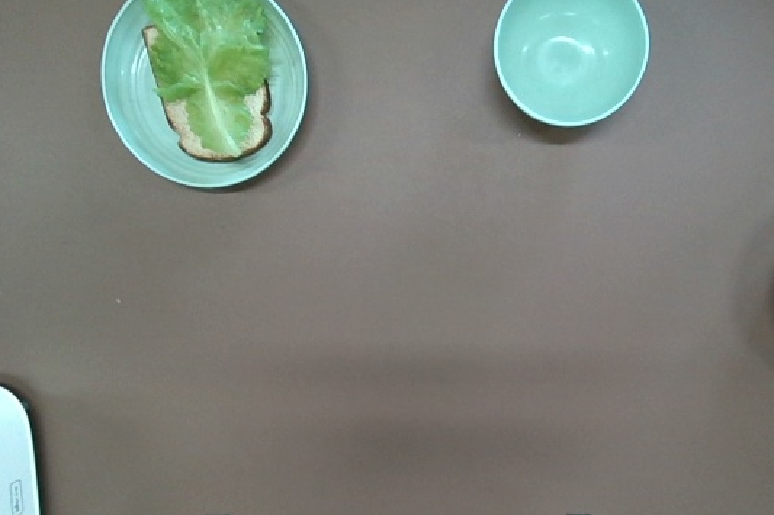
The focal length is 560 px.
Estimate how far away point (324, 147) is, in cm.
55.9
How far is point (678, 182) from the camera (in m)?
0.550
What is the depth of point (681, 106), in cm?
54.1
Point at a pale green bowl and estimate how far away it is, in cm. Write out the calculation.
Location: (571, 44)
Edges: (494, 45), (648, 45)
Apparent size = 648 - 494 = 154 px
Real size ~ 13.6 cm
Distance from the camera = focal length * real size / apparent size = 560 * 13.6 / 154 = 49.5 cm
